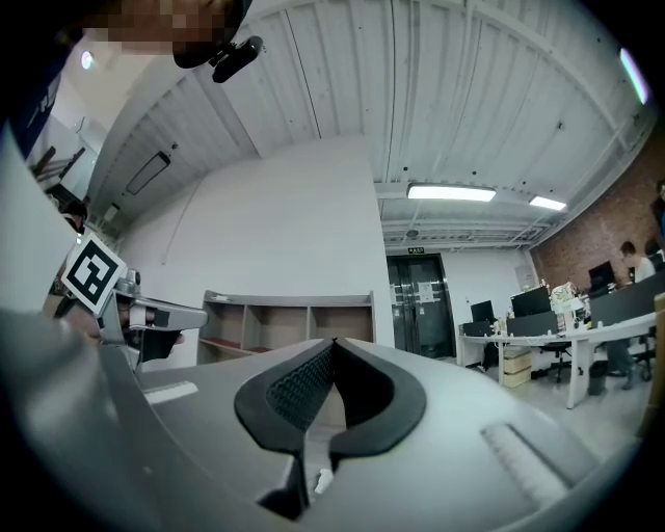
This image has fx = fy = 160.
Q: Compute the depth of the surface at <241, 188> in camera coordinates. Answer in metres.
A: 1.219 m
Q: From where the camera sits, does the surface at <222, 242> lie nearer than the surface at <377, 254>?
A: No
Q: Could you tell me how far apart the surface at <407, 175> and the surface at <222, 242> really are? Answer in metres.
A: 2.156 m
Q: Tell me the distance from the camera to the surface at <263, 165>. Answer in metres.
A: 1.315 m
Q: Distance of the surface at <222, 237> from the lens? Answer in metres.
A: 1.017 m
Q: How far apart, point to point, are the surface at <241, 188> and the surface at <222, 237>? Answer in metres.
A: 0.522 m
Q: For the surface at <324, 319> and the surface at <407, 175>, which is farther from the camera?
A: The surface at <407, 175>
